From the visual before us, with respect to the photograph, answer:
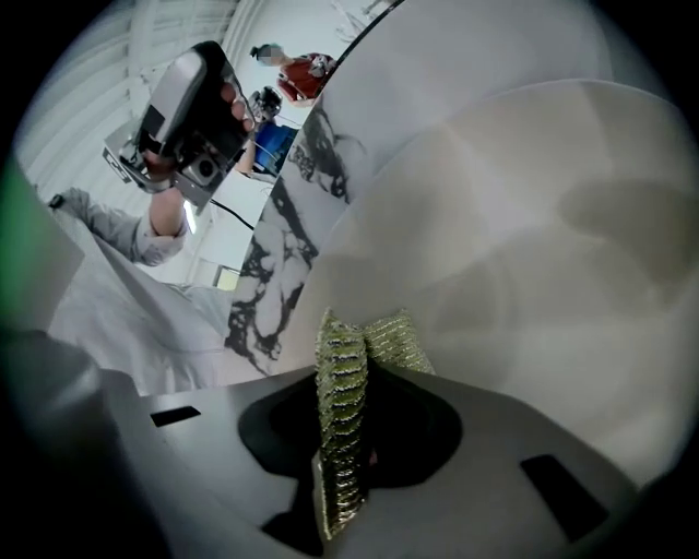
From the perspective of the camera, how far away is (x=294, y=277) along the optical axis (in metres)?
0.128

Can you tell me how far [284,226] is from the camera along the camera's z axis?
133 mm

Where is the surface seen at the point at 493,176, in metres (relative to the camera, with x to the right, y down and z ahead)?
(0.108, -0.081, 0.091)

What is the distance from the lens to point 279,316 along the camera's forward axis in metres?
0.114

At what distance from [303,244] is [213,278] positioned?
414.2 cm

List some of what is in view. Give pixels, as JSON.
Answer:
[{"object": "green-gold mesh scrubber", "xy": [389, 341]}]

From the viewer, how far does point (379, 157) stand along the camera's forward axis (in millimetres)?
132

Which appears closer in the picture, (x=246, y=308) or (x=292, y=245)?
(x=246, y=308)

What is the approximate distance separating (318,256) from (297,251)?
0.019 m

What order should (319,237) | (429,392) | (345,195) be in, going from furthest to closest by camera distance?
1. (345,195)
2. (319,237)
3. (429,392)

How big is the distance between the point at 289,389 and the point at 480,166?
19.0cm

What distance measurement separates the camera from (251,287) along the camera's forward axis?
0.107 m

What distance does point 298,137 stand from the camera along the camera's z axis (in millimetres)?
113

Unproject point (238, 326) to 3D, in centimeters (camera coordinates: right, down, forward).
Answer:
(-7.5, 2.9, 9.6)

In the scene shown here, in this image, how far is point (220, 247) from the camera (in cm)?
292.3

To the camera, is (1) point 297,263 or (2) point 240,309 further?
(1) point 297,263

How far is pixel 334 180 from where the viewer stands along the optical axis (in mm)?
159

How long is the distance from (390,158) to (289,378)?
0.612 feet
